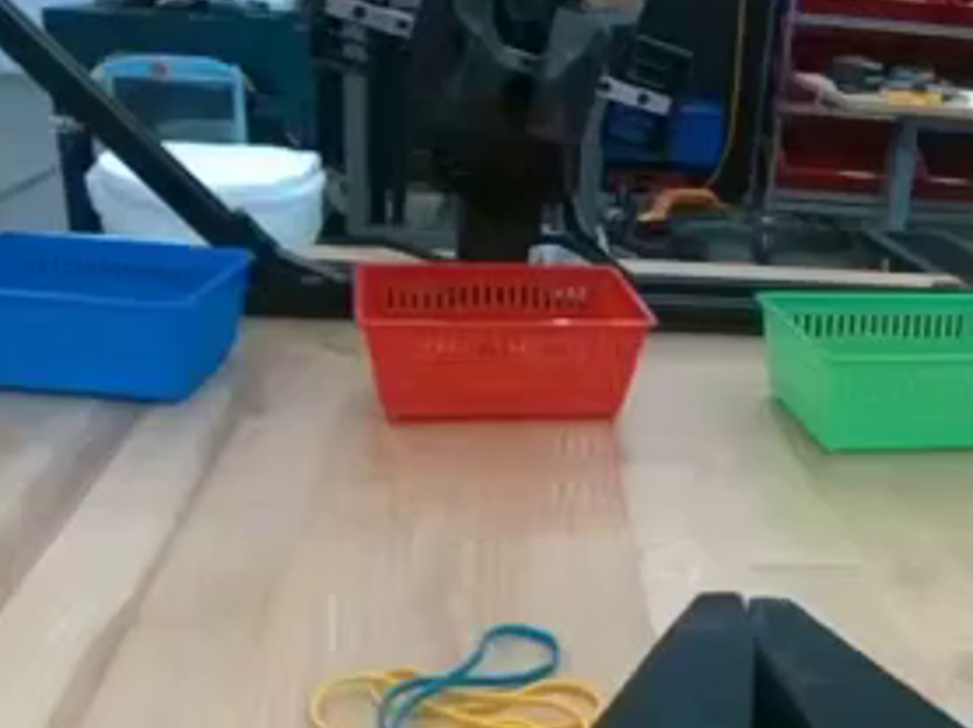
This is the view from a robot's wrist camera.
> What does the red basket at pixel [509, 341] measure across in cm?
About 13.7 cm, judging by the image.
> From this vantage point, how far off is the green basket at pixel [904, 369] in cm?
Its depth is about 56.6 cm.
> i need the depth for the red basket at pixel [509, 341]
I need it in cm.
57.2 cm, roughly.
